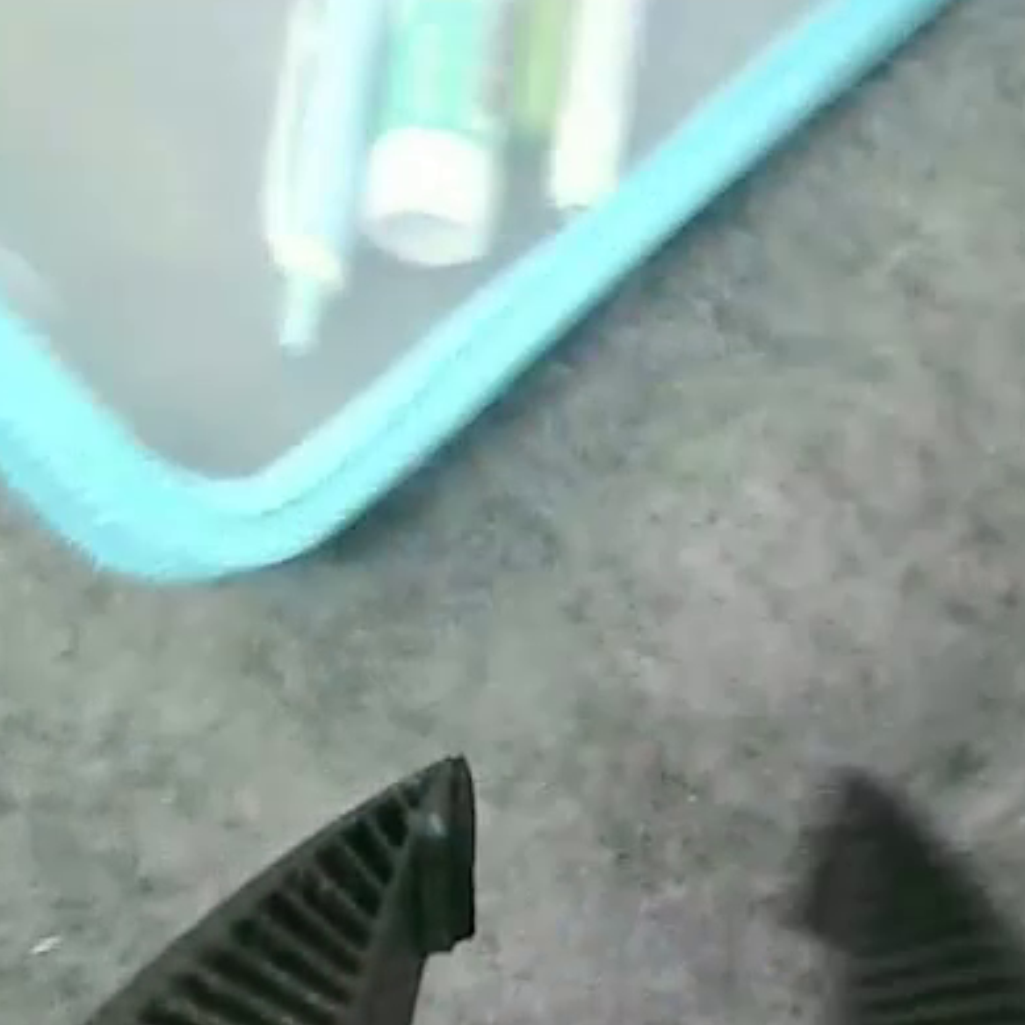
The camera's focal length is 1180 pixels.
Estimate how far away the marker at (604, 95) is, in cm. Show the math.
True size ≈ 1.2 cm
Endpoints: (566, 89), (633, 100)
Apparent size = sqrt((633 - 566)^2 + (100 - 89)^2) = 68 px
Distance from the camera = focal length * true size / apparent size = 1180 * 1.2 / 68 = 20.8 cm
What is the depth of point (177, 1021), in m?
0.090
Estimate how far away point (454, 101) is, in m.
0.186
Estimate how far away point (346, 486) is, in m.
0.176
